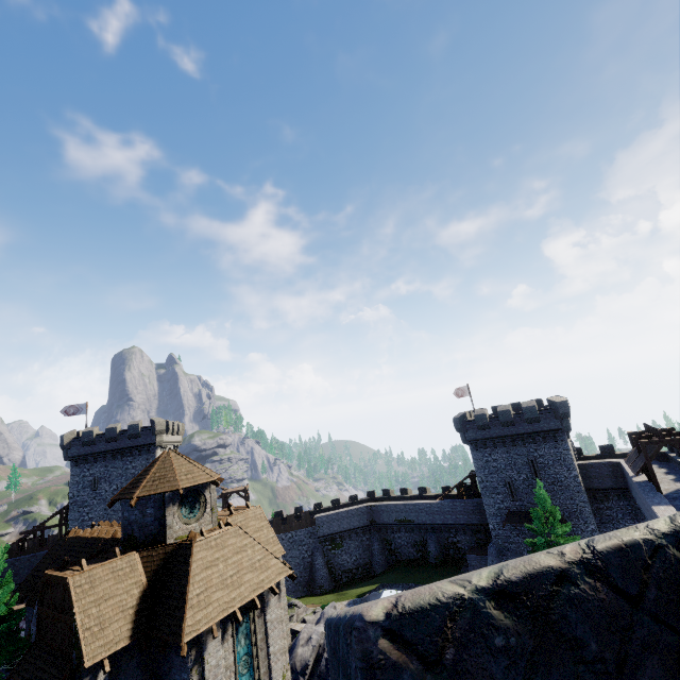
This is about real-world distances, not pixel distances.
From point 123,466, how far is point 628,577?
51967mm

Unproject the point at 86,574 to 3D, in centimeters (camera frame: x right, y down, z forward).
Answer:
(-1230, 1137, 1650)

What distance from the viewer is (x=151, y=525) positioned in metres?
19.4

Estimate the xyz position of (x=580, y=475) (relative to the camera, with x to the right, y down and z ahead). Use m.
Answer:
(25.30, 14.24, 35.75)

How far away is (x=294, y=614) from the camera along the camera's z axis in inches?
1145

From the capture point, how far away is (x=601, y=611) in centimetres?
111

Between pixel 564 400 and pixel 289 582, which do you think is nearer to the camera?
pixel 564 400

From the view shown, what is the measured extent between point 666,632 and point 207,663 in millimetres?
21211

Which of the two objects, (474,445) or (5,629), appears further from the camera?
(474,445)

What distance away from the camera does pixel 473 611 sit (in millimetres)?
1037

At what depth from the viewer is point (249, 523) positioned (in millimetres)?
24156

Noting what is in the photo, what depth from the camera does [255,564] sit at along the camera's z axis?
19.4 metres

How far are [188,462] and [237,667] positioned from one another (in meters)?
11.0

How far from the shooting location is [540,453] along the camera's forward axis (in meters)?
35.9

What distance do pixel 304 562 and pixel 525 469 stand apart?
1228 inches

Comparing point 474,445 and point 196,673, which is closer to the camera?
point 196,673

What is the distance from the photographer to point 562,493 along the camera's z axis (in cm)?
3447

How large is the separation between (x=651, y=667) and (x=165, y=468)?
24655mm

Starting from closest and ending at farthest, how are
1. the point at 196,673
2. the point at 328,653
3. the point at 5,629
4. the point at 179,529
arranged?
the point at 328,653, the point at 196,673, the point at 179,529, the point at 5,629

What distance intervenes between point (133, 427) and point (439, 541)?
41613 mm

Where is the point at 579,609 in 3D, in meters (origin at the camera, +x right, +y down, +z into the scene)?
(0.77, 0.87, 1.10)

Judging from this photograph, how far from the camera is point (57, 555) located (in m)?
25.8

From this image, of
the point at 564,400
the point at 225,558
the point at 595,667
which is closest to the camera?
the point at 595,667
